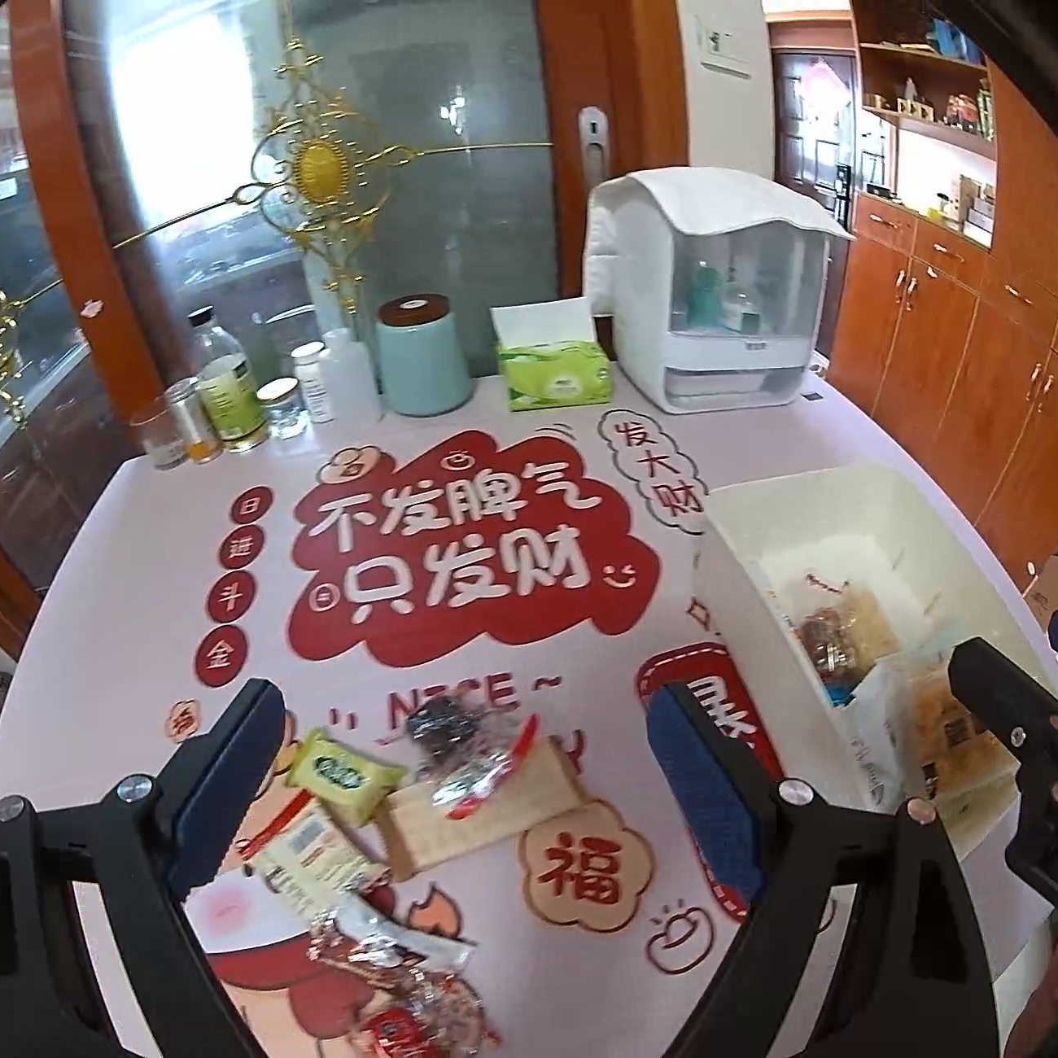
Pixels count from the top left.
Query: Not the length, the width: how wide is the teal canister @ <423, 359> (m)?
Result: 0.103 m.
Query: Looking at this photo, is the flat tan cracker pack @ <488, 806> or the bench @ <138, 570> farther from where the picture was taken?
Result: The bench.
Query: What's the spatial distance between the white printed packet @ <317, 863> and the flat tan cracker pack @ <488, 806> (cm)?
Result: 11.1 cm.
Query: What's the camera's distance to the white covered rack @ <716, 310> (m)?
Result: 0.458 m.
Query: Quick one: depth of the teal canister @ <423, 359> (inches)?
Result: 21.6 in.
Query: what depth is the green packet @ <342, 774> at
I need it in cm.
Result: 29.2 cm.
